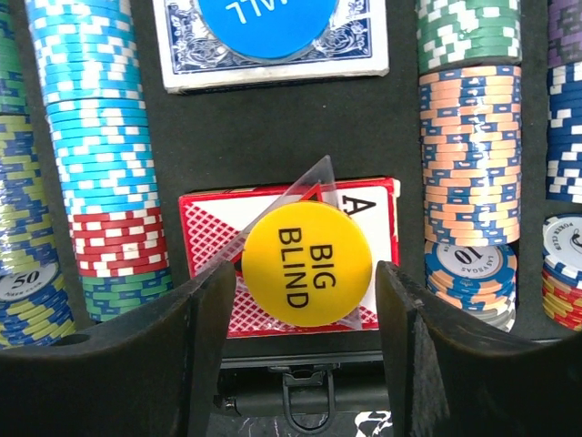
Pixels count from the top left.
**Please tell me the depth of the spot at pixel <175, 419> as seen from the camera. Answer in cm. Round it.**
About 9 cm.

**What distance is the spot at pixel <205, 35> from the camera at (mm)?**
156 mm from the camera.

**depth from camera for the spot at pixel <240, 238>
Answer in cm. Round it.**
Depth: 16 cm.

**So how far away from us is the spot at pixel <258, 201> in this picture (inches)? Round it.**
6 in or so.

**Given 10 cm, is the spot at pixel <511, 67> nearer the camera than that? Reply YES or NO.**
NO

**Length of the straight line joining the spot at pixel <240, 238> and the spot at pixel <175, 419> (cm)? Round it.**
Straight line: 8 cm.

